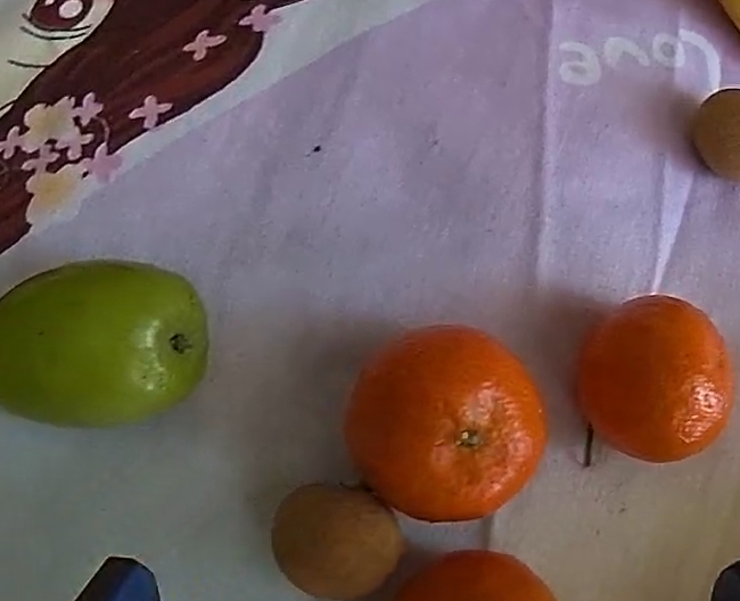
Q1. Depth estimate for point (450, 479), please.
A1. Measured from the camera, point (450, 479) is 4.9 inches away.

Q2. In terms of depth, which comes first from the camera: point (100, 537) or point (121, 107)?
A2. Looking at point (100, 537) and point (121, 107), the camera sits closer to point (100, 537).

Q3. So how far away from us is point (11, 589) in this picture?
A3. The picture puts point (11, 589) at a depth of 5.5 inches.

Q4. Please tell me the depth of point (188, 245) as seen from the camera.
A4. Point (188, 245) has a depth from the camera of 6.4 inches.

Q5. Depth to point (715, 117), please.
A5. Point (715, 117) lies at roughly 6.3 inches from the camera.

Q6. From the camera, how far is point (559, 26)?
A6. The camera is separated from point (559, 26) by 7.1 inches.

